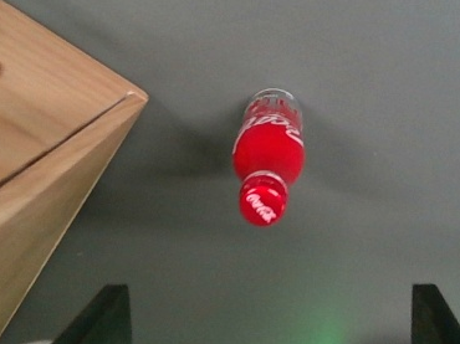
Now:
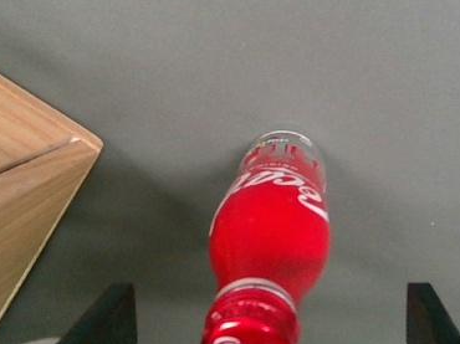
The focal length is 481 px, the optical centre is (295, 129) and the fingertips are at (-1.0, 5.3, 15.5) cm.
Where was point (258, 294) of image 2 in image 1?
[268, 177]
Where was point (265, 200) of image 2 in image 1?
[266, 133]
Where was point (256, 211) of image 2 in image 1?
[261, 139]
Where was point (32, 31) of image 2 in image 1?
[96, 14]
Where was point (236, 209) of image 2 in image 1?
[249, 137]
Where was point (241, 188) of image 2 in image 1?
[252, 126]
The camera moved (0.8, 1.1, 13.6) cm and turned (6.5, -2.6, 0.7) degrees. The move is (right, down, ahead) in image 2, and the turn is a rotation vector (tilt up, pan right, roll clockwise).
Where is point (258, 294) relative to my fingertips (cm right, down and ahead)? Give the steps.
In image 1: (268, 177)
Lens distortion: small
Without the rotation = (268, 177) rotated by (-6.5, 2.6, -0.7) degrees = (291, 233)
Disparity in y = 233 - 294 = -61 px
Pixels from centre = 233 - 129 = 104 px
Depth = (focal length · move down - pixels from centre · move ahead) / disparity = (481 · 1.1 - 104 · 13.6) / (-61) = (529.1 - 1414.4) / (-61) = -885.3 / (-61) = 14.5 cm
Right of the camera = (x - centre x) · depth / focal length = (258 - 295) · 14.5 / 481 = -1.1 cm
Down from the camera = (y - centre y) · depth / focal length = (294 - 129) · 14.5 / 481 = 5.0 cm
Offset = (right, down, depth) - fingertips = (-1.1, 5.0, 14.5) - (-1.0, 5.3, 15.5) = (-0.1, -0.3, -1.0) cm
If I closed now, would that point be between the fingertips? yes
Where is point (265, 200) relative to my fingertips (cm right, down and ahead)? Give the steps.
In image 1: (266, 133)
Lens distortion: small
Without the rotation = (266, 133) rotated by (-6.5, 2.6, -0.7) degrees = (288, 188)
Disparity in x = 288 - 265 = 23 px
Pixels from centre = 288 - 295 = -7 px
Depth = (focal length · move right - pixels from centre · move ahead) / disparity = (481 · 0.8 - (-7) · 13.6) / 23 = (384.8 - (-95.2)) / 23 = 480 / 23 = 20.9 cm
Right of the camera = (x - centre x) · depth / focal length = (265 - 295) · 20.9 / 481 = -1.3 cm
Down from the camera = (y - centre y) · depth / focal length = (200 - 129) · 20.9 / 481 = 3.1 cm
Offset = (right, down, depth) - fingertips = (-1.3, 3.1, 20.9) - (-1.0, 5.3, 15.5) = (-0.3, -2.2, 5.4) cm
If I closed now, would that point be between the fingertips? no
